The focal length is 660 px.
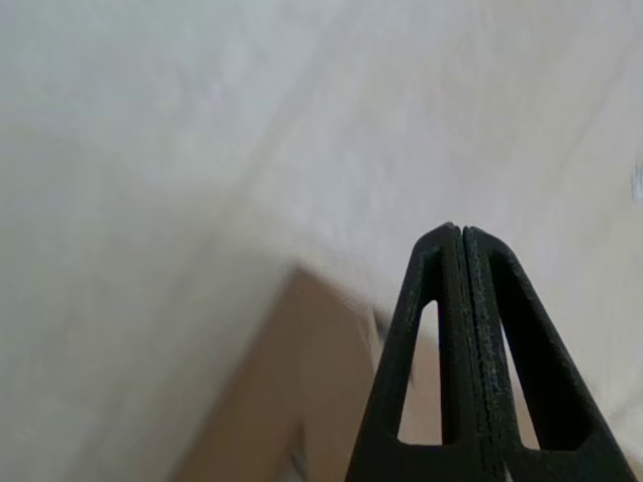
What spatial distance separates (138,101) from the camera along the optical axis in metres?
0.397

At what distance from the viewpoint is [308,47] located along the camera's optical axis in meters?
0.424

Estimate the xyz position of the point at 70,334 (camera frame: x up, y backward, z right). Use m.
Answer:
(-0.056, -0.410, -0.148)

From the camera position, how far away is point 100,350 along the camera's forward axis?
41.8 cm

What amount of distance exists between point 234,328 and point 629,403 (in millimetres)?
387

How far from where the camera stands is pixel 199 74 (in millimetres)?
405

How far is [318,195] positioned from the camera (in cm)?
44.6

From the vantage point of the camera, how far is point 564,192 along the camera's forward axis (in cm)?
52.0

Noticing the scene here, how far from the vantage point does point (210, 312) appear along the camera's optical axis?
438 mm

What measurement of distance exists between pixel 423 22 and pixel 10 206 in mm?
276

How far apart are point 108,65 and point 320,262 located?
0.175 meters

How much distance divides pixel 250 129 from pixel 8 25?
135 millimetres

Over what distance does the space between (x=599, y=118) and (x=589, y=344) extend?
0.196 meters

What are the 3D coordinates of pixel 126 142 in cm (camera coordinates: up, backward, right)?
(5.6, -39.9, -11.1)

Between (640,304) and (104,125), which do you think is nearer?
(104,125)

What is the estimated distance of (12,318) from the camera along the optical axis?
397mm

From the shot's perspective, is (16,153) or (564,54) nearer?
(16,153)

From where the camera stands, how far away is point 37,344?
0.404 meters

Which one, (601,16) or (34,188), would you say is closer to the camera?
(34,188)

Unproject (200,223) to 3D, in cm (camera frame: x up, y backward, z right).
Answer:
(1.0, -42.3, -7.4)

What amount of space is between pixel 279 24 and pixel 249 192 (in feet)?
0.341
